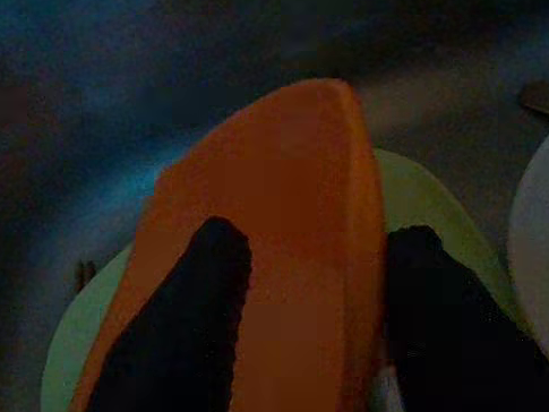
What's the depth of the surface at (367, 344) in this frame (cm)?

~8.3 centimeters

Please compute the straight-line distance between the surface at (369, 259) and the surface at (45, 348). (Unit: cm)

~20.1 centimeters

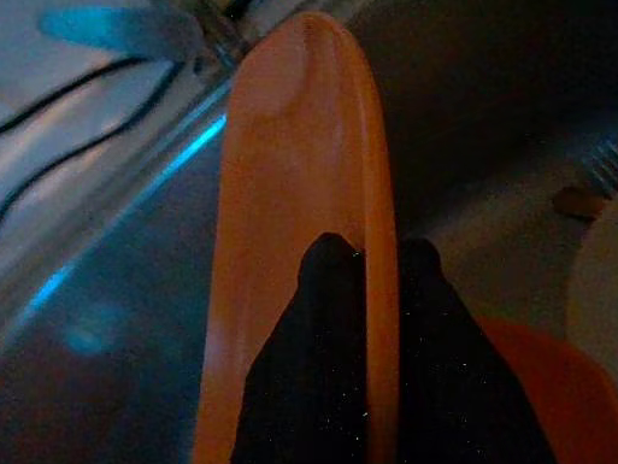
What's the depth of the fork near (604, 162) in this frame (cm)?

~31.1 centimeters

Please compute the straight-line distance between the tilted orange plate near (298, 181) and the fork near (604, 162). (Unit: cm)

~25.5 centimeters

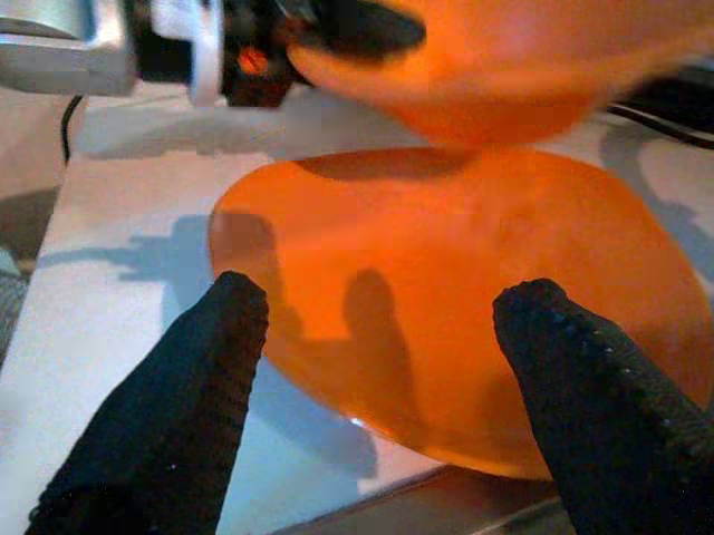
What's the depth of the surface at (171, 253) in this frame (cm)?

~23.9 centimeters

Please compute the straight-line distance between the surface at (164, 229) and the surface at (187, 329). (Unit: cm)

~20.0 centimeters

